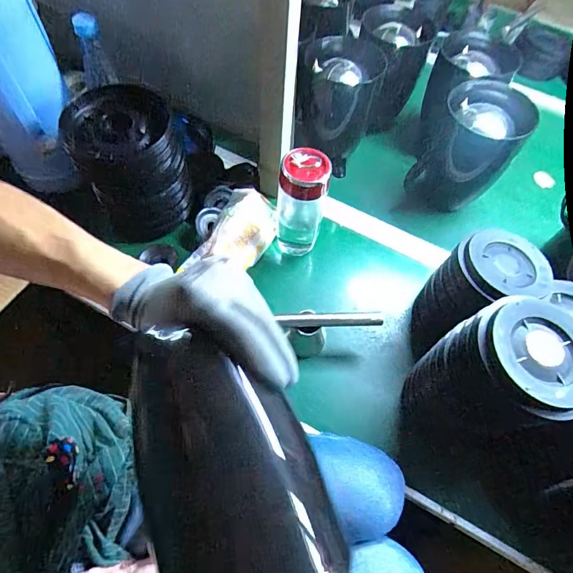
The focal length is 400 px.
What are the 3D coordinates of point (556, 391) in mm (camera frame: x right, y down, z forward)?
(248, 96, 372)

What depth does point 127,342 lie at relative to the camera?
2.195 feet

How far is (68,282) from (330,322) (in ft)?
1.05

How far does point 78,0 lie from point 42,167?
341 millimetres

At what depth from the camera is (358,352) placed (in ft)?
1.93

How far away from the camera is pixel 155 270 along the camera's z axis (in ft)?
1.12

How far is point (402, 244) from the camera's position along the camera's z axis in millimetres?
743

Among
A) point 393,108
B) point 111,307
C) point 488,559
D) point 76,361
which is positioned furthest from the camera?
point 393,108

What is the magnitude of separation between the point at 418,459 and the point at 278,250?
0.37 m

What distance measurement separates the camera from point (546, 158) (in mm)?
819

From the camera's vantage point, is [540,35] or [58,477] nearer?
[58,477]

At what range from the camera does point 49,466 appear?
37.7cm

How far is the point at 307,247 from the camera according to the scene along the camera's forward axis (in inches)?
25.64

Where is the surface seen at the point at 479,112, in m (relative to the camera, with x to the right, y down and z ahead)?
(0.306, -0.277, 0.643)

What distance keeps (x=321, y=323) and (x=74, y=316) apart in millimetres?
388

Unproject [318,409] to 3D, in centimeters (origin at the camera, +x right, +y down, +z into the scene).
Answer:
(4.2, 16.5, 54.4)

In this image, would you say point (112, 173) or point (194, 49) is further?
point (194, 49)

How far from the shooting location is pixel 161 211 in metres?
0.63

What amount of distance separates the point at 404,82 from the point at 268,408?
70.1 cm

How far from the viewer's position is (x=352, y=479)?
0.40 meters

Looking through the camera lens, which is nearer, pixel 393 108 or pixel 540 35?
pixel 393 108

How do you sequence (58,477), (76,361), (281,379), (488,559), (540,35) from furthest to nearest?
(540,35) → (76,361) → (488,559) → (58,477) → (281,379)

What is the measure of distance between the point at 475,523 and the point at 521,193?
0.59 m
